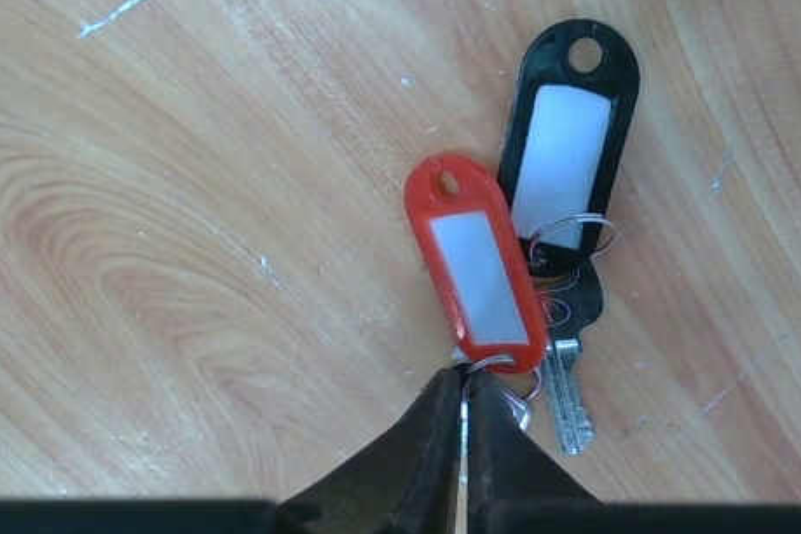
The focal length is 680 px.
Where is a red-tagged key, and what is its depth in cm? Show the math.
Pixel: (458, 212)
Edge pixels: (436, 156), (518, 371)
Span in the image = √((518 − 436)² + (371 − 156)²) = 230 px
Actual span ≈ 4.7 cm
Depth = focal length × actual span / span in the image = 680 × 4.7 / 230 = 13.9 cm
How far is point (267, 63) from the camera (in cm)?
12.7
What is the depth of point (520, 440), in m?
0.103
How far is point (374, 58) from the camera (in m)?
0.126
